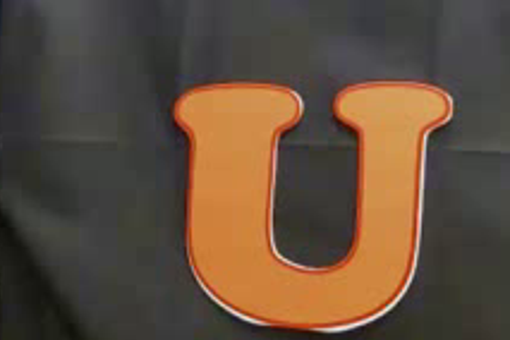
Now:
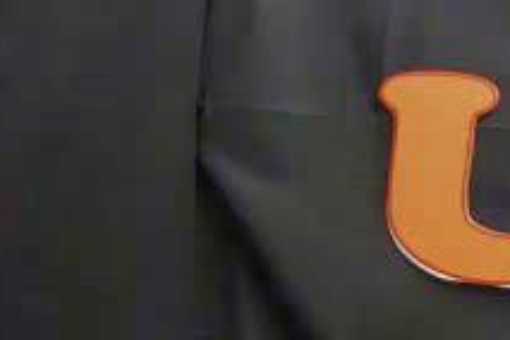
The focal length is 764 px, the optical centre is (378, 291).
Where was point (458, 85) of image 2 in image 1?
[258, 97]
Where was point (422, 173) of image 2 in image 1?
[222, 202]
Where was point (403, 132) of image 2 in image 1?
[199, 156]
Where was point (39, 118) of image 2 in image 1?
out of view
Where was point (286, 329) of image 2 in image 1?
out of view
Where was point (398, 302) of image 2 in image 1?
out of view
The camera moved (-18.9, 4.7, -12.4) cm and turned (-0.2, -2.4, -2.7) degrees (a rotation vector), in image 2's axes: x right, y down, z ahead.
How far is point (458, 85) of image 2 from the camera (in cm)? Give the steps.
Match in image 1: (258, 97)
Lens distortion: too large to triangulate
Estimated depth ≈ 94.1 cm
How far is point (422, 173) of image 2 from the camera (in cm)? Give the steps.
Match in image 1: (222, 202)
Lens distortion: too large to triangulate
Estimated depth ≈ 96.3 cm
